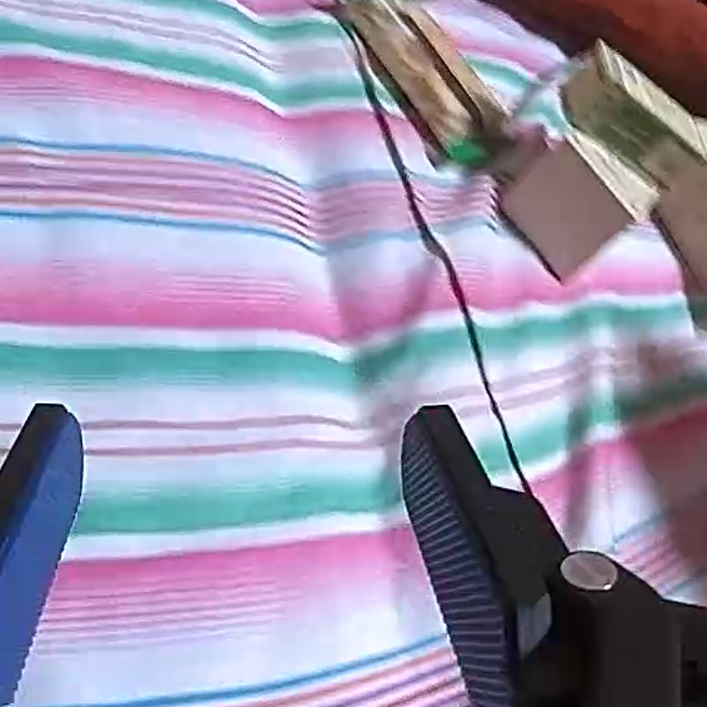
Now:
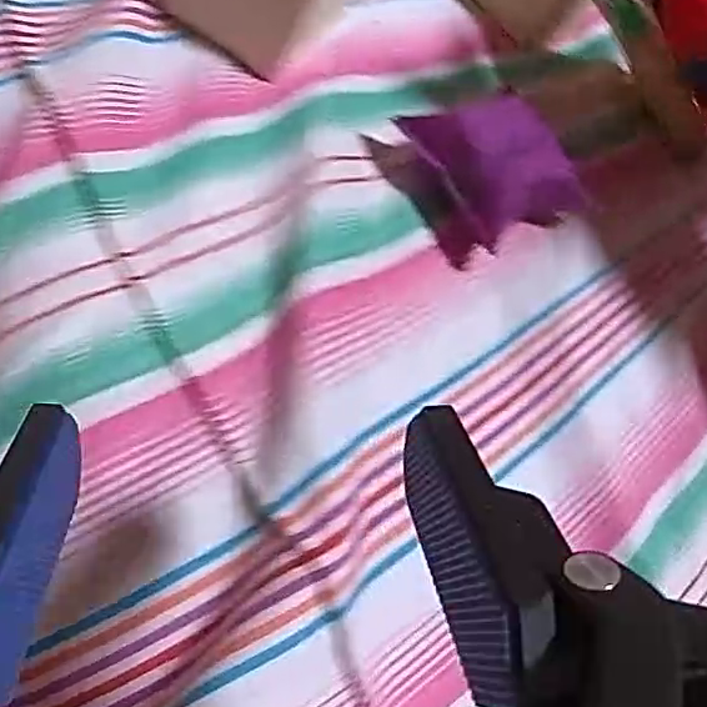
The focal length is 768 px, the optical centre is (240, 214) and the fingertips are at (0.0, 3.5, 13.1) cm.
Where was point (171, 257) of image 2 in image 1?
[514, 396]
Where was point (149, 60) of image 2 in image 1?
[500, 247]
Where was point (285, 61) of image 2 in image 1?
[579, 272]
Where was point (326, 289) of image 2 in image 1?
[601, 441]
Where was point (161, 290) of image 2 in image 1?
[509, 417]
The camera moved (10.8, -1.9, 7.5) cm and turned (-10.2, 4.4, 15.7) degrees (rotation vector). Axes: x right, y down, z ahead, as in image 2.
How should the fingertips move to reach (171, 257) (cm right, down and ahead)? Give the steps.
Same point in image 1: (514, 396)
Lens distortion: too large to triangulate
Estimated depth ≈ 20.4 cm
Right of the camera = (x − centre x) × depth ÷ focal length = (171 − 240) × 20.4 ÷ 768 = -1.8 cm
Down from the camera = (y − centre y) × depth ÷ focal length = (257 − 214) × 20.4 ÷ 768 = 1.1 cm
Offset = (right, down, depth) − fingertips = (-1.8, 1.1, 20.4) − (0.0, 3.5, 13.1) = (-1.8, -2.4, 7.3) cm
Would closing now pinch that exact spot? no
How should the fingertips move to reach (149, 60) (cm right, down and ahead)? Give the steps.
Same point in image 1: (500, 247)
Lens distortion: small
With the camera's turn undone = (500, 247) rotated by (10.2, -4.4, -15.7) degrees = (421, 49)
Disparity in x = 421 − 149 = 272 px
Pixels from centre = 421 − 240 = 181 px
Depth = (focal length × move right − pixels from centre × move ahead) ÷ disparity = (768 × 10.8 − 181 × 7.5) ÷ 272 = (8294.4 − 1357.5) ÷ 272 = 6936.9 ÷ 272 = 25.5 cm
Right of the camera = (x − centre x) × depth ÷ focal length = (149 − 240) × 25.5 ÷ 768 = -3.0 cm
Down from the camera = (y − centre y) × depth ÷ focal length = (60 − 214) × 25.5 ÷ 768 = -5.1 cm
Offset = (right, down, depth) − fingertips = (-3.0, -5.1, 25.5) − (0.0, 3.5, 13.1) = (-3.0, -8.6, 12.4) cm
Would closing now pinch that exact spot? no
